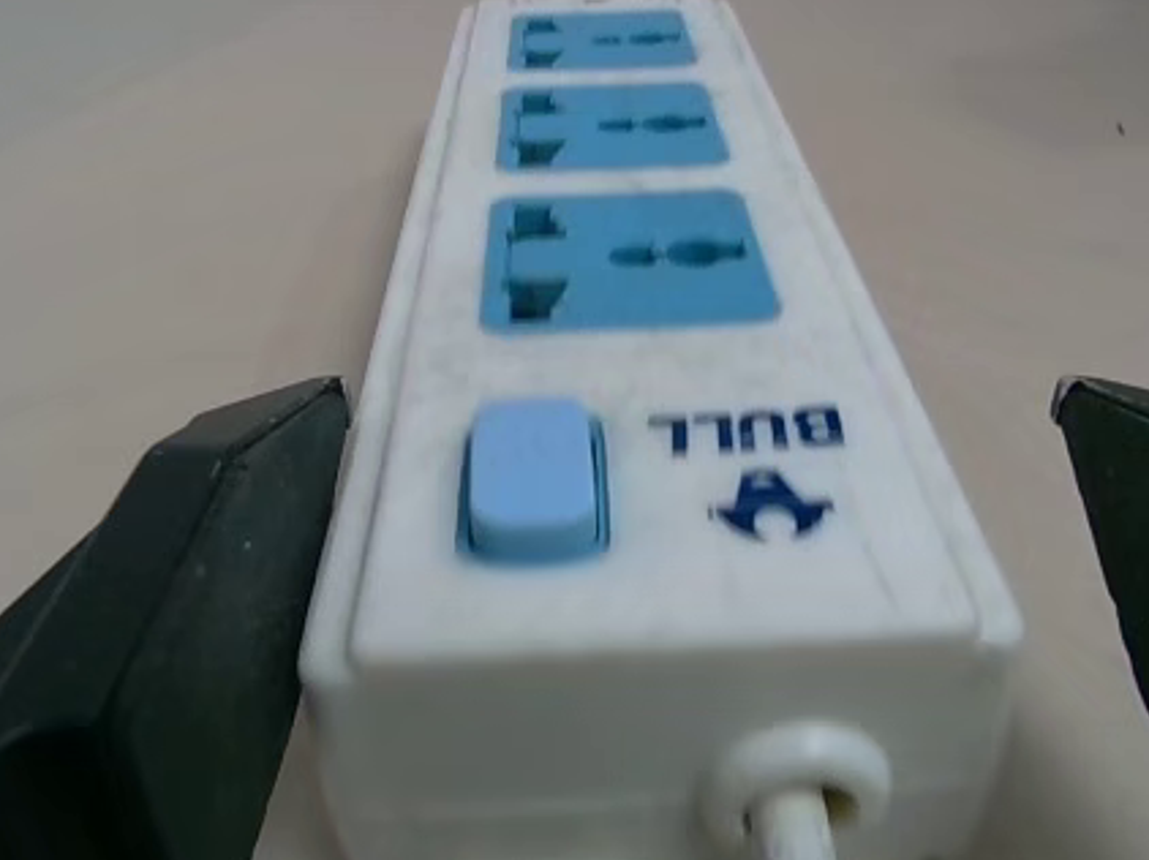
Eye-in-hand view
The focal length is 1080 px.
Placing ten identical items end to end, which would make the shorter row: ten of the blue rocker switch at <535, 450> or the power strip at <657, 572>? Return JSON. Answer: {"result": "the blue rocker switch"}
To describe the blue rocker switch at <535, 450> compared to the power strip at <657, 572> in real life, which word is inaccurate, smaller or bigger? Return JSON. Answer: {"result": "bigger"}
